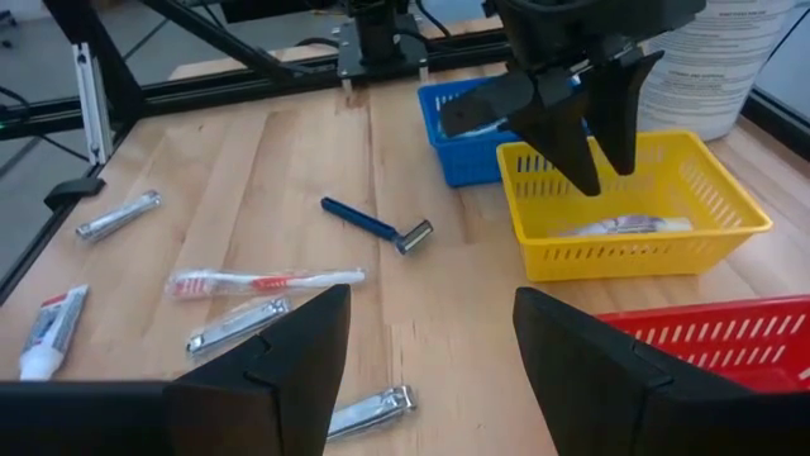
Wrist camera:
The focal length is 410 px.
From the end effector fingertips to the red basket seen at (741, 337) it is 21.6 centimeters.
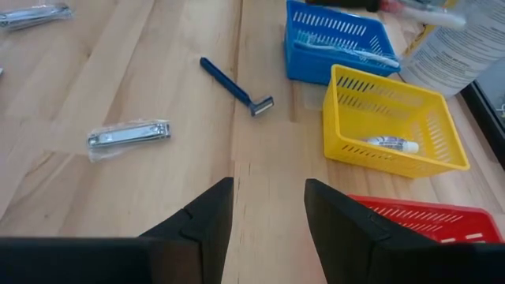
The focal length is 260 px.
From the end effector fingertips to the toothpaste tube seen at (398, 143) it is 26.2 centimeters.
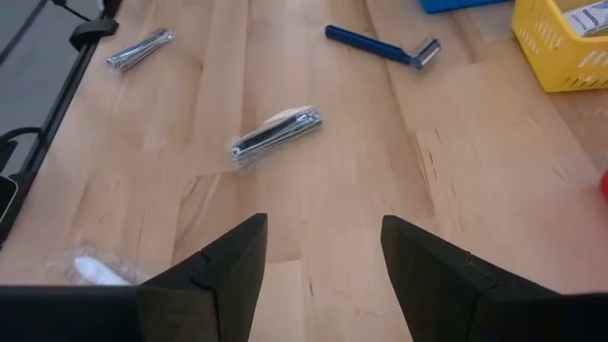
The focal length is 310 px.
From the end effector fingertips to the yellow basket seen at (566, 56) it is 21.9 centimeters.
